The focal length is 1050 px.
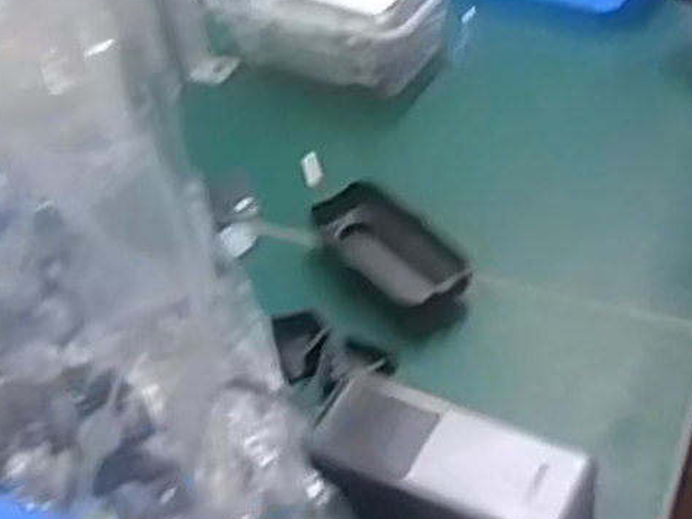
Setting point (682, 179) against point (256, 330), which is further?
point (682, 179)

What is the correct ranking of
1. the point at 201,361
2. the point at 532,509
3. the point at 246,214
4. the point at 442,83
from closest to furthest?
the point at 532,509 → the point at 201,361 → the point at 246,214 → the point at 442,83

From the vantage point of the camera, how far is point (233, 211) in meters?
0.69

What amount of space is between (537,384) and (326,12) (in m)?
0.33

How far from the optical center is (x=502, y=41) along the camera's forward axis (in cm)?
79.5

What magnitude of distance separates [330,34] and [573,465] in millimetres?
398

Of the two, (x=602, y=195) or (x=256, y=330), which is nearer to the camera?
(x=256, y=330)

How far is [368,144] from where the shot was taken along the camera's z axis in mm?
772

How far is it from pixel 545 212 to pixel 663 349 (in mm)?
211

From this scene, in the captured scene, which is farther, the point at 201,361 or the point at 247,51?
the point at 247,51

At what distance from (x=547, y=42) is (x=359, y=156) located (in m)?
0.17

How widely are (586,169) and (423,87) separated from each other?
0.14 meters

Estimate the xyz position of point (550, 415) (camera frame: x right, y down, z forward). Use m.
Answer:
(0.108, 0.082, 0.550)

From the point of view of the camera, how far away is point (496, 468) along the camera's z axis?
46.6 cm

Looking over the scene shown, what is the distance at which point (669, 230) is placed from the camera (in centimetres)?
72.2

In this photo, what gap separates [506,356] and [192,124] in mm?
334

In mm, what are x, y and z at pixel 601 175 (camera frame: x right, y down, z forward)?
(182, -60, 738)

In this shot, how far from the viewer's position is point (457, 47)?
80.0 cm

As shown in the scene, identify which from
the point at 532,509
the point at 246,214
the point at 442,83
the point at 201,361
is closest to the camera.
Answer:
the point at 532,509

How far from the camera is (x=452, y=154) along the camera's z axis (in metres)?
0.77

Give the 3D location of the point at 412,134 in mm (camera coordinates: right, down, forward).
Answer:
(49, -93, 773)

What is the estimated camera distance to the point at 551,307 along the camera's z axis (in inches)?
23.23

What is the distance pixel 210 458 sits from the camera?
0.49 meters
